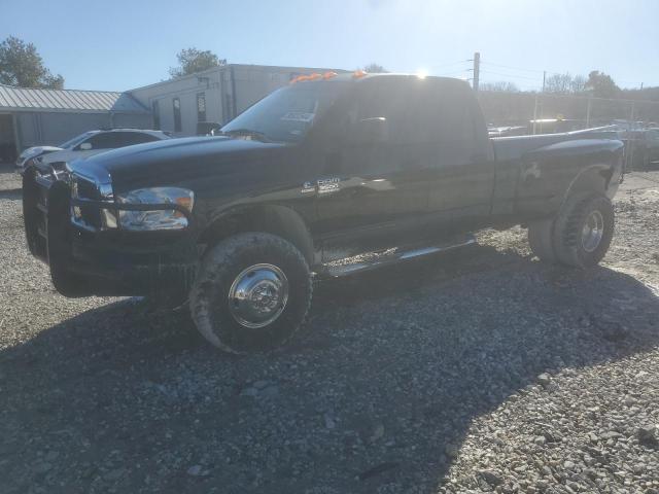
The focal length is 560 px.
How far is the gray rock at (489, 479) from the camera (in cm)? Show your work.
Edges: (478, 472), (500, 484)
Real span ≈ 11.8 cm
Apparent span = √((500 − 478)² + (484 − 472)²) = 25 px
Distance from the camera = focal length × real span ÷ apparent span = 560 × 11.8 ÷ 25 = 264.3 cm
